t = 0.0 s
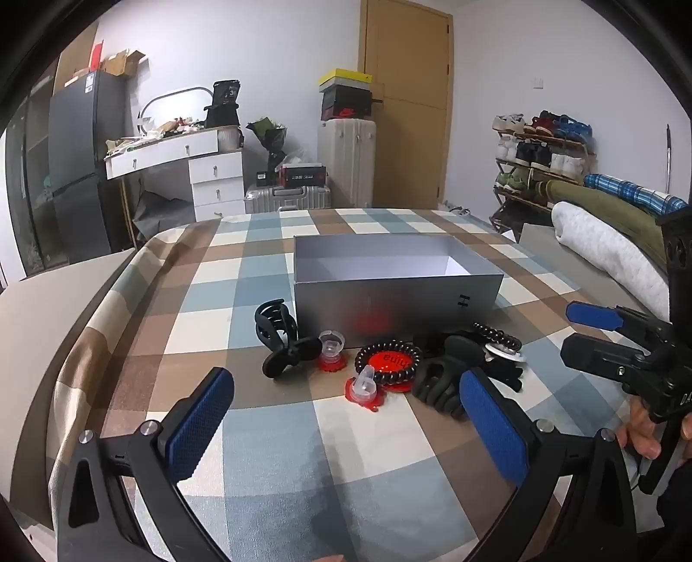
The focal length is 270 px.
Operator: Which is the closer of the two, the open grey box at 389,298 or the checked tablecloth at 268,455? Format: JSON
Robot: {"value": "checked tablecloth"}
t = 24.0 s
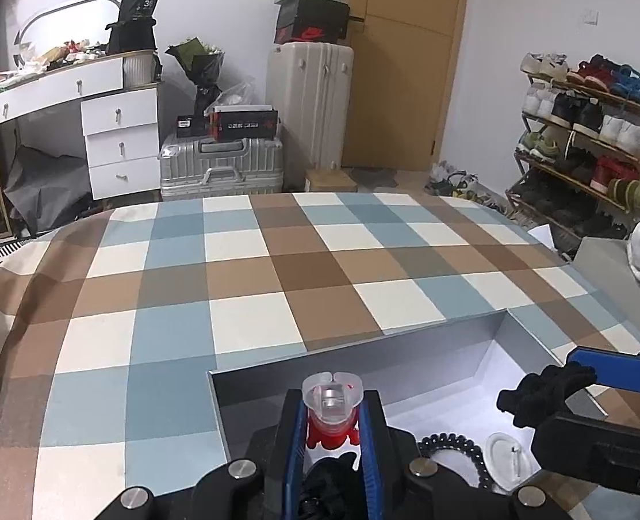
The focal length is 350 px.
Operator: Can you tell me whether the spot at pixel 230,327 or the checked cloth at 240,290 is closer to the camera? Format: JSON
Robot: {"value": "spot at pixel 230,327"}
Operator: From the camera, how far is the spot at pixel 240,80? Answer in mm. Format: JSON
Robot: {"value_mm": 1651}
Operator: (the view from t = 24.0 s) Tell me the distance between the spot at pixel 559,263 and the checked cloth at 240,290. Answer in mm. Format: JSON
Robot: {"value_mm": 435}
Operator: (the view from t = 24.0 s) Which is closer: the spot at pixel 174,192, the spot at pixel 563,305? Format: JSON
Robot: {"value": "spot at pixel 563,305"}
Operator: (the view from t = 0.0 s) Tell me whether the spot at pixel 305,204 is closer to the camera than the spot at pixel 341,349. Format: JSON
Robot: {"value": false}
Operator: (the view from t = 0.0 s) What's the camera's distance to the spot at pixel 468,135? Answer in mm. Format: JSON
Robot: {"value_mm": 1776}
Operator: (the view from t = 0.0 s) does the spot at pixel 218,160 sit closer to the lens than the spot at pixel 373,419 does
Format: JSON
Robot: {"value": false}
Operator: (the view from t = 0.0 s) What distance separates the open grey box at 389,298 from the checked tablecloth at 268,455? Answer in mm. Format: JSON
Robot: {"value_mm": 137}
